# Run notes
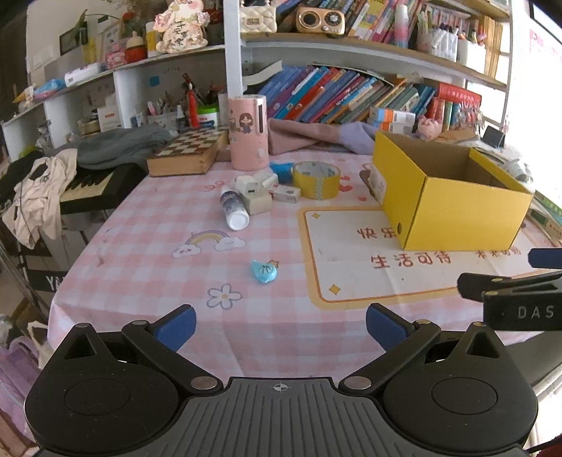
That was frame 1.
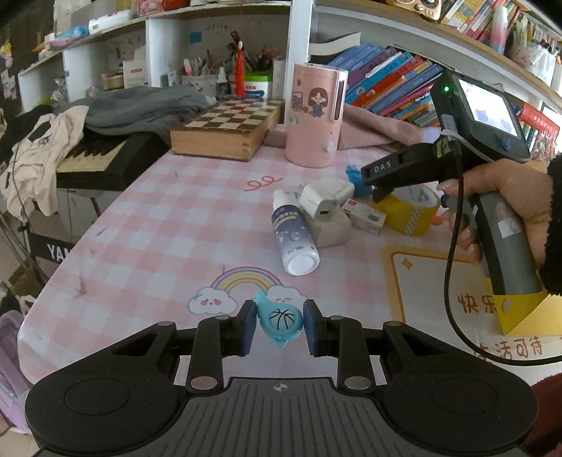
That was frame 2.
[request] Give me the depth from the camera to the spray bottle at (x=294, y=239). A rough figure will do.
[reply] ~24 centimetres
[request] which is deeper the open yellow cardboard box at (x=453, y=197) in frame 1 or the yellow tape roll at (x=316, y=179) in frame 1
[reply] the yellow tape roll
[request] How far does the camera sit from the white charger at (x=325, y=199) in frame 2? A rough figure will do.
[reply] ~26 centimetres
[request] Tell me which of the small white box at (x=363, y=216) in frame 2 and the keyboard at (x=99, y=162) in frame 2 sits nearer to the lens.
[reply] the small white box
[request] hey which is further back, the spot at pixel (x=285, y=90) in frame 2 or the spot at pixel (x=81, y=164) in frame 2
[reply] the spot at pixel (x=285, y=90) in frame 2
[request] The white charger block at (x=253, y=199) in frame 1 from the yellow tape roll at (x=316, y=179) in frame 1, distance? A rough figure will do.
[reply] ~12 centimetres
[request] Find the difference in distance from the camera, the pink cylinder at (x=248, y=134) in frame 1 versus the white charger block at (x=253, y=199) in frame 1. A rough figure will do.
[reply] ~10 centimetres
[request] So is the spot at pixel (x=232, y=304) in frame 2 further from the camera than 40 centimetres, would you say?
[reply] no
